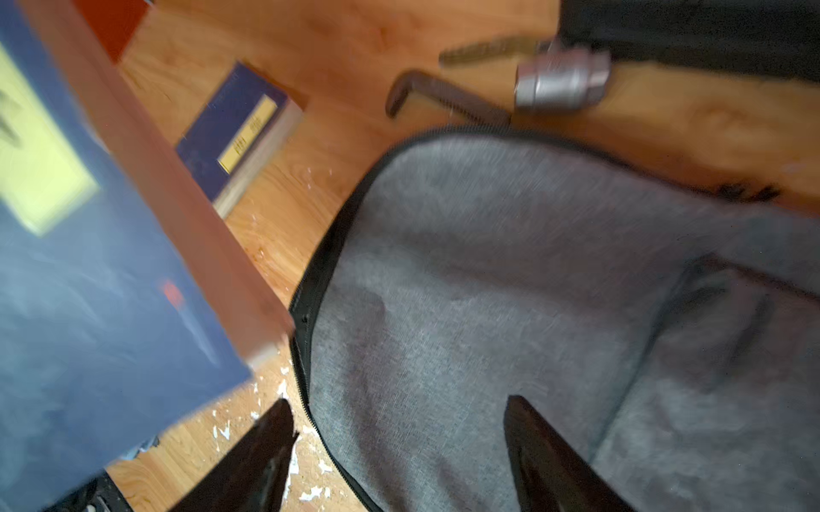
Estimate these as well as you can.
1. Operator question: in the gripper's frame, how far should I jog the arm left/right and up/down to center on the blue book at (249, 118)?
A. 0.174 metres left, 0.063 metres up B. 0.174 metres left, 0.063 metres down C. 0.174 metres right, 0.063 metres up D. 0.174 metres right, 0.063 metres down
A. 0.174 metres left, 0.063 metres up
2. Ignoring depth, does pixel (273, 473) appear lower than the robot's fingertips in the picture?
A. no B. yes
B. yes
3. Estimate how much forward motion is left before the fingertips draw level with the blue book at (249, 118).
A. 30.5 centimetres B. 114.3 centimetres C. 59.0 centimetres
A. 30.5 centimetres
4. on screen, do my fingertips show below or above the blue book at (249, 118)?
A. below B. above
A. below
